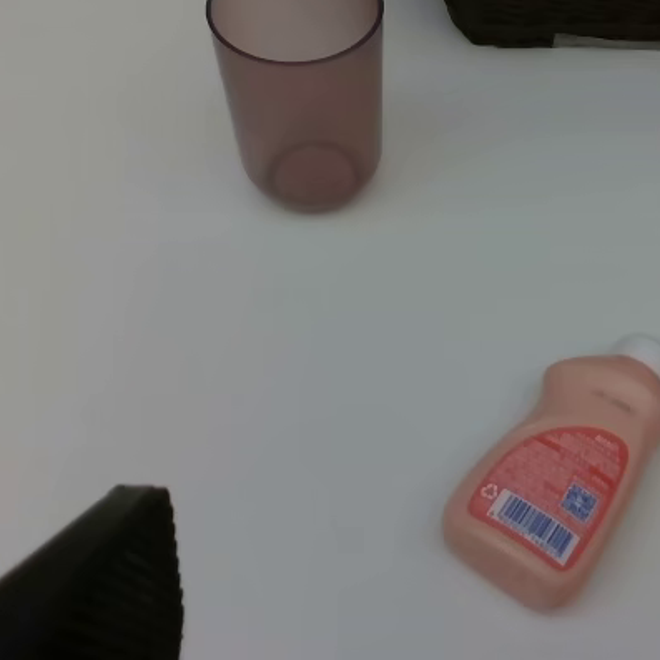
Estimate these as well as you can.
If the mauve cup were in the middle of the frame, which direction, left or right, would the camera turn to put the pink bottle at pixel (x=534, y=514) there instead?
Answer:
right
If the arm adds an item to the right end of the row formed by the pink bottle at pixel (x=534, y=514) and the mauve cup, which one does it go next to, the pink bottle at pixel (x=534, y=514) or the mauve cup?
Answer:
the pink bottle
